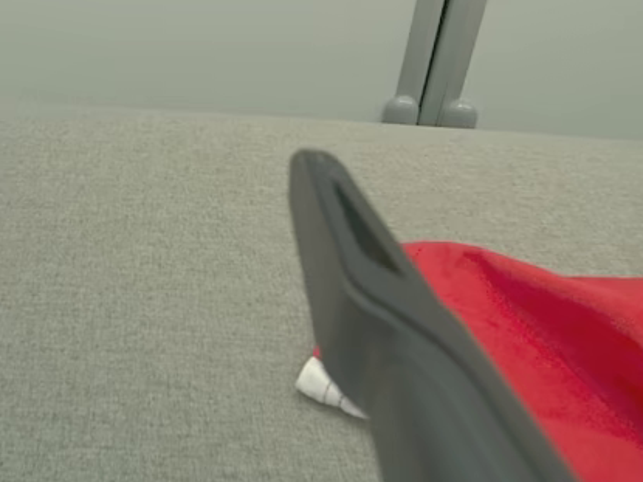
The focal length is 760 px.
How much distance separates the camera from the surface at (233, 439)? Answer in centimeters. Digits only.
27.9

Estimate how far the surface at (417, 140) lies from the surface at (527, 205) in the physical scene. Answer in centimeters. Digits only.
9.2

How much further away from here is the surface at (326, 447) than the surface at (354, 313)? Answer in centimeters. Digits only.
19.5

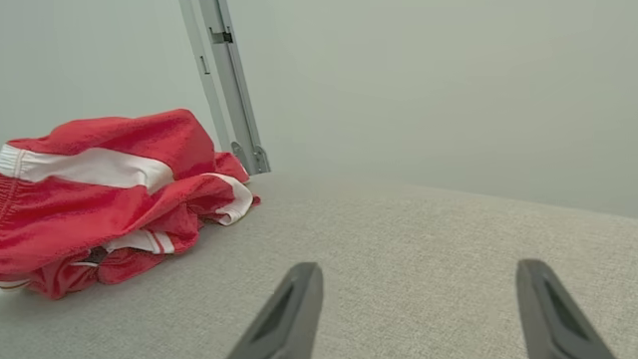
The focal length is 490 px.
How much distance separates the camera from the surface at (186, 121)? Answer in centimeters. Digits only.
48.9

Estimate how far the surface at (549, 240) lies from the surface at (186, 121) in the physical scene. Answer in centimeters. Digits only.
34.3

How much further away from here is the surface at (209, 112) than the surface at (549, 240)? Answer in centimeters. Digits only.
69.2

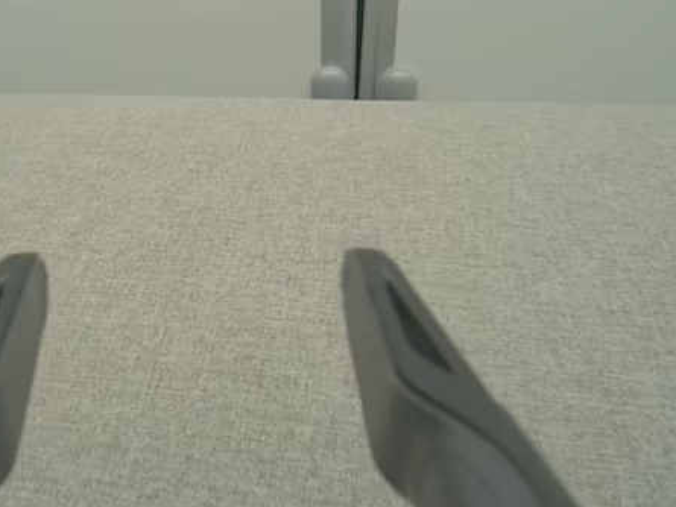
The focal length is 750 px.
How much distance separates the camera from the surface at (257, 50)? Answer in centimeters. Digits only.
79.2

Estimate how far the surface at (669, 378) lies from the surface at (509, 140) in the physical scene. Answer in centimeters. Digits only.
16.8

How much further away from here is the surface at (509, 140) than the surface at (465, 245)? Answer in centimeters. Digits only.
8.6

